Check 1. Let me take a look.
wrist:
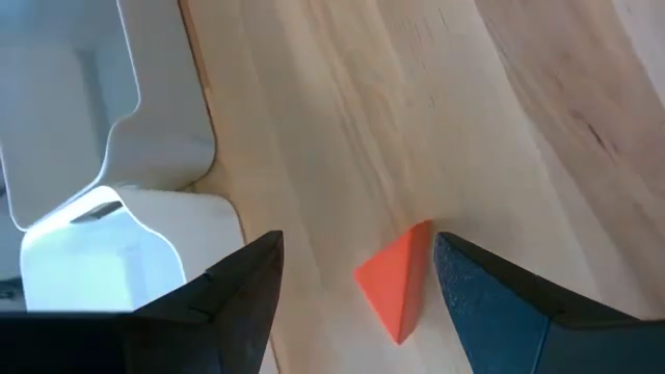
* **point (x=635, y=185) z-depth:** 5.2 inches
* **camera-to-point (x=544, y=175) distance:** 5.8 inches
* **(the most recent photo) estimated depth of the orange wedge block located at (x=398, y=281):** 6.0 inches
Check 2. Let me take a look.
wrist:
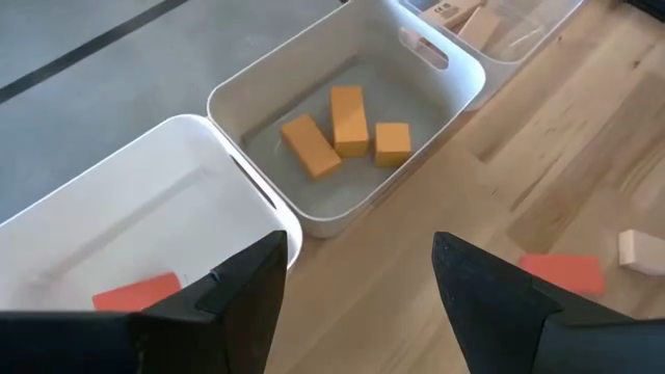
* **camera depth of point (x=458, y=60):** 11.1 inches
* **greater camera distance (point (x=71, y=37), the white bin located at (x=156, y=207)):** point (x=71, y=37)
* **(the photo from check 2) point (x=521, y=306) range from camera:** 2.6 inches
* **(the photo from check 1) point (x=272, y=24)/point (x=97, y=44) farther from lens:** point (x=97, y=44)
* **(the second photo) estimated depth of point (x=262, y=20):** 60.1 inches
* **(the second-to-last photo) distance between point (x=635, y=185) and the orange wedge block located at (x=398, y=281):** 4.0 inches
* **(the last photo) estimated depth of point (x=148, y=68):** 54.9 inches
